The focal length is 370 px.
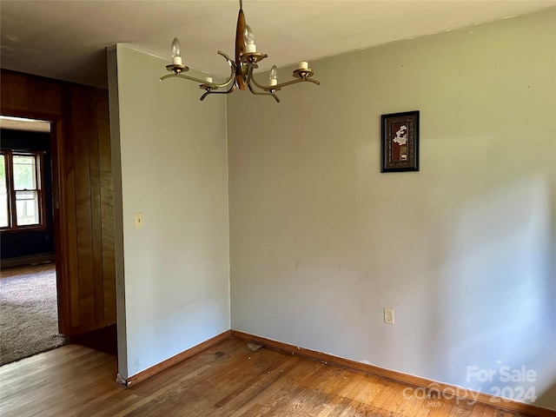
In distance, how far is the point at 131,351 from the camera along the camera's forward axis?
2584mm

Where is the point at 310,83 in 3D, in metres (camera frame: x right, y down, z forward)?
(0.25, -0.96, 2.85)

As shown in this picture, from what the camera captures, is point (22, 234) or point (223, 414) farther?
point (22, 234)

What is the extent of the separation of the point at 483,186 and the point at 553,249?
1.65ft

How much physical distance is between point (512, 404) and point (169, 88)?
3.10m

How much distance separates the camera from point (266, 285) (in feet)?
10.4

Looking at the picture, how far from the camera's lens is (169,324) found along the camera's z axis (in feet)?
9.45

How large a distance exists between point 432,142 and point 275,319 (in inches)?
73.1

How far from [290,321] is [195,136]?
1.71 meters

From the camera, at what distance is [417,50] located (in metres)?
2.42

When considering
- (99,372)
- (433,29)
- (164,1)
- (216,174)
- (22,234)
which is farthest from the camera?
(22,234)

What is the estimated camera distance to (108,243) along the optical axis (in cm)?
370

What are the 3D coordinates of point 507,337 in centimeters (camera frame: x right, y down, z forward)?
(138, 77, 222)

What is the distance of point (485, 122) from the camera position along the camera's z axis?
2.22 metres

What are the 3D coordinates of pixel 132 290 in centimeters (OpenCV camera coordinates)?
(-102, 58, 260)

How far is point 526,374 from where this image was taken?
2.18 meters

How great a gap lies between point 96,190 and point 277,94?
201cm

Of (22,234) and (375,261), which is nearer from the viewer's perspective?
(375,261)

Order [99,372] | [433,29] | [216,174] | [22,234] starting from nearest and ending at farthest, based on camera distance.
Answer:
1. [433,29]
2. [99,372]
3. [216,174]
4. [22,234]

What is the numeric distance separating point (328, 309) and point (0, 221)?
20.2 ft

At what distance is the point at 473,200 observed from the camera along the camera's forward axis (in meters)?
2.27

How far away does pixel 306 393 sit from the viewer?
8.00 ft

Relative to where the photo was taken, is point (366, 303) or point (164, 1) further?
point (366, 303)
